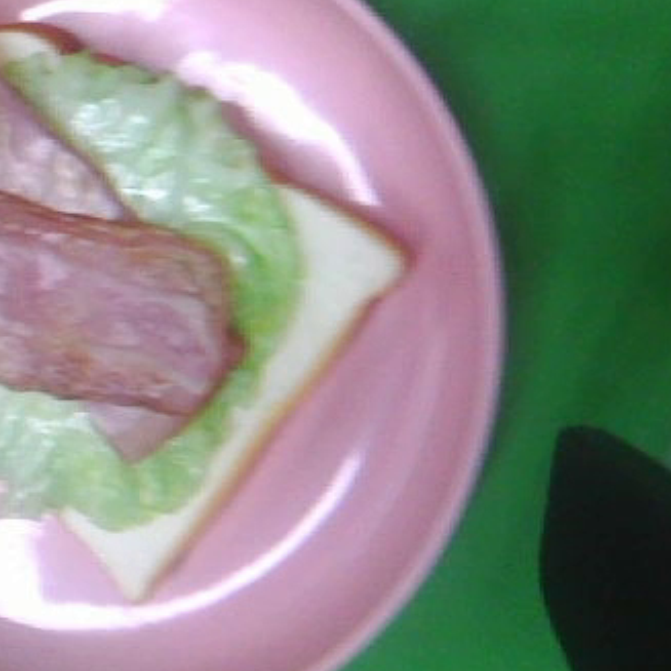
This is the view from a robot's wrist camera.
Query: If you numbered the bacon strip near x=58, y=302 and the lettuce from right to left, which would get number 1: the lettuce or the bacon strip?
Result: the lettuce
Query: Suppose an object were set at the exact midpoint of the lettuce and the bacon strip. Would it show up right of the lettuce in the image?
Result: no
